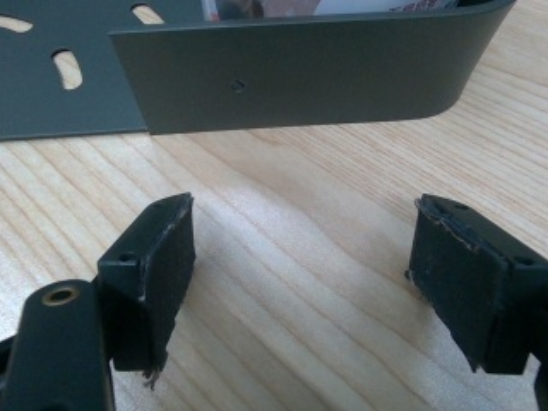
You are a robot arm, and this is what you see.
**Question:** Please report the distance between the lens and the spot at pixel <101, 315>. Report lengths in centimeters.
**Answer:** About 6.3 centimetres.

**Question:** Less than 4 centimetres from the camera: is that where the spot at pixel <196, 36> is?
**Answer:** No.

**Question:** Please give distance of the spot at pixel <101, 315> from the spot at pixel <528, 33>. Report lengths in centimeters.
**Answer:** About 19.1 centimetres apart.

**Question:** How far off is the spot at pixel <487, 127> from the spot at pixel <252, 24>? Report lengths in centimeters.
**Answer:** Roughly 9.1 centimetres.

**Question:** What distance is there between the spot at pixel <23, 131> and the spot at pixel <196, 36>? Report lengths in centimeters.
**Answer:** Close to 7.6 centimetres.

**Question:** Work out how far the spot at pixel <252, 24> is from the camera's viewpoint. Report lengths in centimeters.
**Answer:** Its depth is about 9.7 centimetres.

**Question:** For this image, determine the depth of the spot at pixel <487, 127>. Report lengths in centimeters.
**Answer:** The spot at pixel <487, 127> sits about 13.3 centimetres away.

